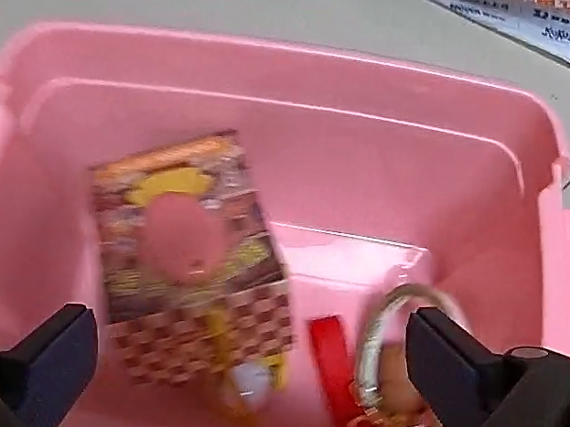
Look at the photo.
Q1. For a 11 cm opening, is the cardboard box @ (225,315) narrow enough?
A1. yes

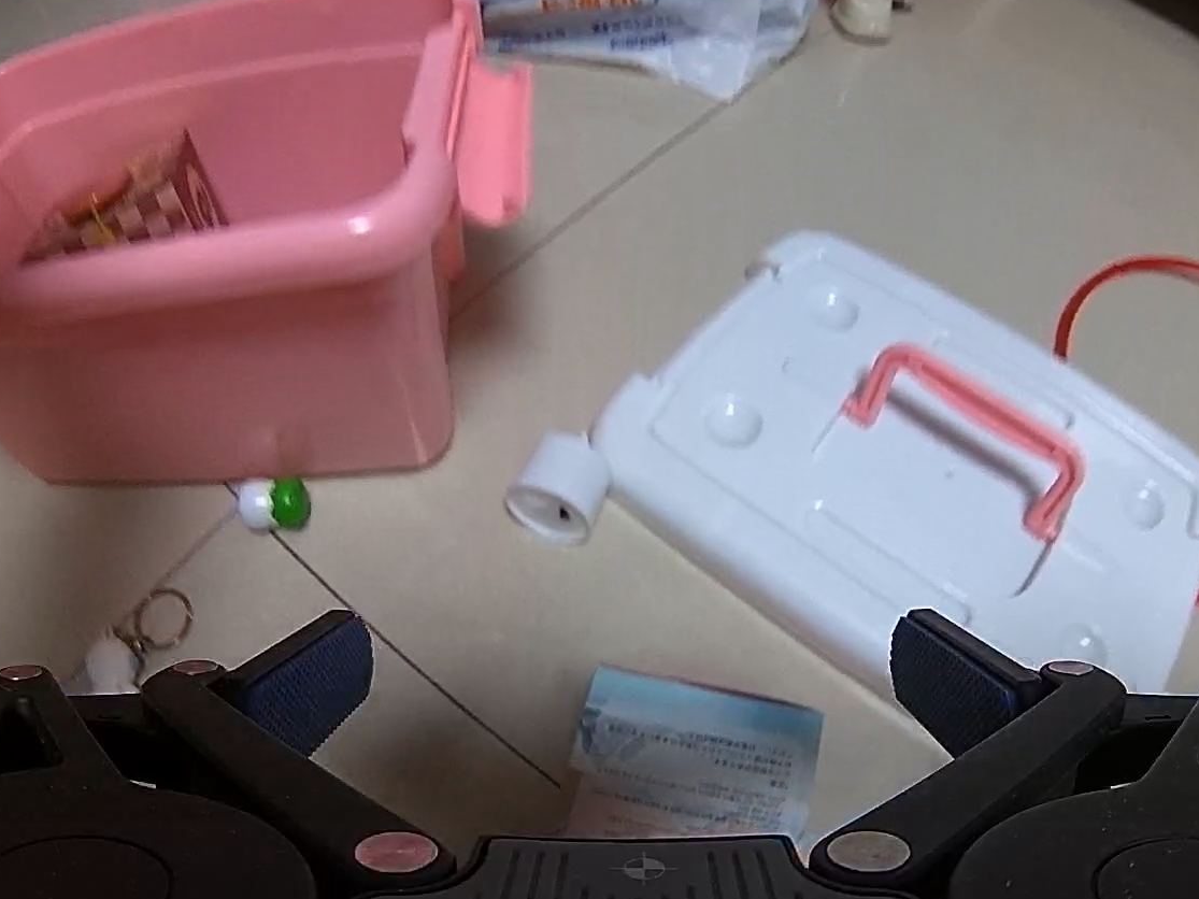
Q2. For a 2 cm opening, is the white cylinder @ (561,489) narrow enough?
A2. no

